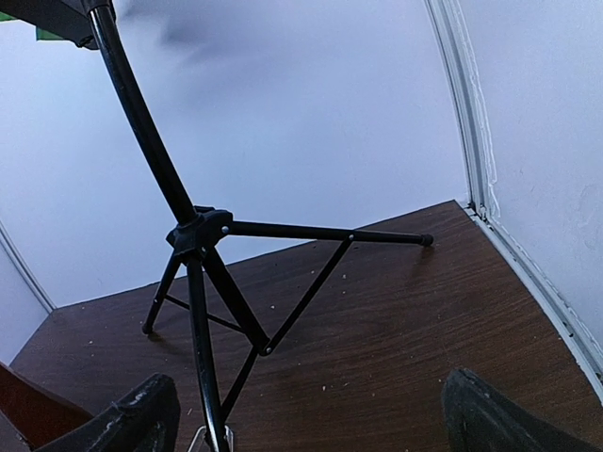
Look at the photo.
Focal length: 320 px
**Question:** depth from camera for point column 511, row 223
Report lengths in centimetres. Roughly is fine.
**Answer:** 43 cm.

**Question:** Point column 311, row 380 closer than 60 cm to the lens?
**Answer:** Yes.

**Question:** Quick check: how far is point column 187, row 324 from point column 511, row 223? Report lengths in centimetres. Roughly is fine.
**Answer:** 54 cm.

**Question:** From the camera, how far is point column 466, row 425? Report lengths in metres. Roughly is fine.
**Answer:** 0.07 m.

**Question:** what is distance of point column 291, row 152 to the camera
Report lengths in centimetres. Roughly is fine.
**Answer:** 52 cm.

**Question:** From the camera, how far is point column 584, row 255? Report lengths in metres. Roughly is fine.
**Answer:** 0.25 m.

